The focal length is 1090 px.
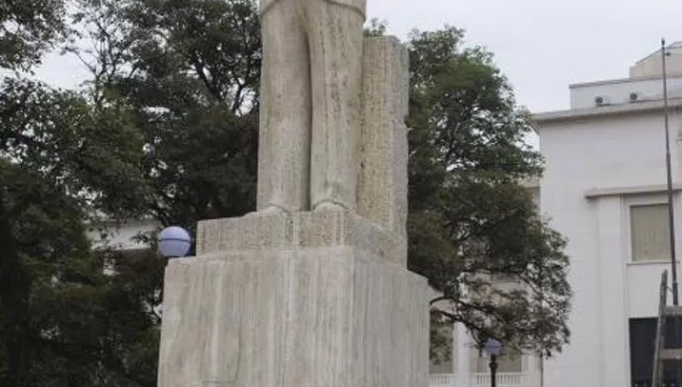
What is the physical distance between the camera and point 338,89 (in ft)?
26.7

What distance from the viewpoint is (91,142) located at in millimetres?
15122

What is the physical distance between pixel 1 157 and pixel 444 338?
1194cm

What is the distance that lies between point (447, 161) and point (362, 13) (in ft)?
57.8

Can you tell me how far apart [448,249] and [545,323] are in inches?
198

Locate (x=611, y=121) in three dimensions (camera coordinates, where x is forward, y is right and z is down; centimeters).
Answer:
(4500, 1134, -301)

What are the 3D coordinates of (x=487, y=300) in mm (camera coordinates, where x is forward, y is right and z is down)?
(25639, 3446, 2527)

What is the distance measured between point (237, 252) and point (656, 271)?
3765cm

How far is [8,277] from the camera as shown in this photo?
1801cm

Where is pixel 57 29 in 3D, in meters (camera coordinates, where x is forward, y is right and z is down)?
(15.47, -3.86, -2.26)

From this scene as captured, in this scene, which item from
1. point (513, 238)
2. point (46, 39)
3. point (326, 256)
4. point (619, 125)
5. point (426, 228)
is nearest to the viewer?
point (326, 256)

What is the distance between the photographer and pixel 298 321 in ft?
23.8

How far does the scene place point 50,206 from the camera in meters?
16.9

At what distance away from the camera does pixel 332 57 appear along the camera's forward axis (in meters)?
8.13

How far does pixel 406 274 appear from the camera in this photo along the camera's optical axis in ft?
27.3

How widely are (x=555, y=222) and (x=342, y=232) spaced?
128 ft

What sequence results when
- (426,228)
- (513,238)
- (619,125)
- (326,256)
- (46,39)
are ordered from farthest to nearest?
(619,125) > (513,238) > (426,228) > (46,39) > (326,256)

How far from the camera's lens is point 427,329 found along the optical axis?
8746 mm

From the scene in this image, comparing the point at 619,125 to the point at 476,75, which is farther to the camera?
the point at 619,125

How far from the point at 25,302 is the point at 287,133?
1135cm

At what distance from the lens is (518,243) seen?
2474 cm

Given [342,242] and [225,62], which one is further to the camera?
[225,62]

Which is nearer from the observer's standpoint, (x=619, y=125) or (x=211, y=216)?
(x=211, y=216)
